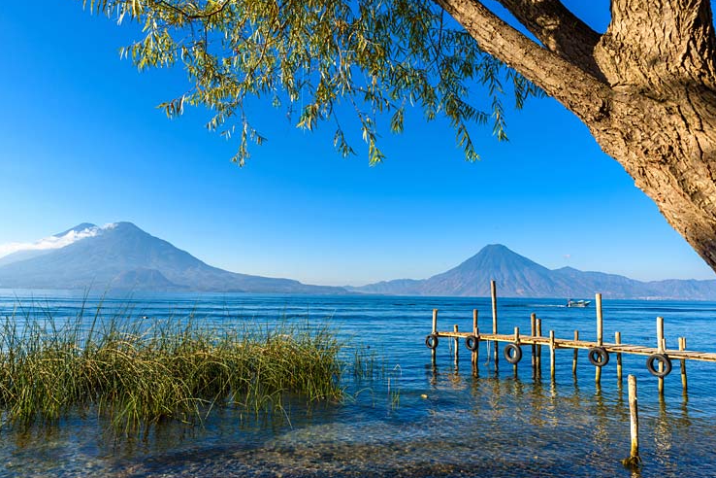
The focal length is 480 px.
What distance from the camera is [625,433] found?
1024 cm

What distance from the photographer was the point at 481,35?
10.0ft

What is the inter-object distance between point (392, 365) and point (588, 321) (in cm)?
4967

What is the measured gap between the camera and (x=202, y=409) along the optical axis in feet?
35.7

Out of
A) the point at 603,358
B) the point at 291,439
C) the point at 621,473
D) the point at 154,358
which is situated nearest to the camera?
the point at 621,473

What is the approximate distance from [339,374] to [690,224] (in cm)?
1341

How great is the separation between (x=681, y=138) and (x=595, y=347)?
16.3 metres

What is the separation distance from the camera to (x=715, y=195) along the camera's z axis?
2137 mm

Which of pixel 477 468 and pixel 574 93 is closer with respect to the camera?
pixel 574 93

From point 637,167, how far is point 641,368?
2363 cm

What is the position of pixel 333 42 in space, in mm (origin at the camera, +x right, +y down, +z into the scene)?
(-323, -2563, 6303)

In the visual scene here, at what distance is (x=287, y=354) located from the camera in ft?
44.6

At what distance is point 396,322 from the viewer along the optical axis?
52949 millimetres

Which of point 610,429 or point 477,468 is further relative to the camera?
point 610,429

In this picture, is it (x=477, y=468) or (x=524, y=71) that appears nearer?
(x=524, y=71)

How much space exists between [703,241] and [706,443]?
400 inches

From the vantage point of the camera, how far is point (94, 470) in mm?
7385

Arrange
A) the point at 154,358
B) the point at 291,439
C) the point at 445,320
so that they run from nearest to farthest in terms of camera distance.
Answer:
the point at 291,439 → the point at 154,358 → the point at 445,320

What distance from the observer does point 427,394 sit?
1420 cm

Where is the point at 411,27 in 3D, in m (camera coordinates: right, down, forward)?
(0.74, -2.90, 6.65)

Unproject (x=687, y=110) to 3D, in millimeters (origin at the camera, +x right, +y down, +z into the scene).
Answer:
(1516, -591, 2217)

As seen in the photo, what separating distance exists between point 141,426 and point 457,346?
14297 millimetres

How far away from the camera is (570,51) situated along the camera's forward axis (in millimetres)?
2911
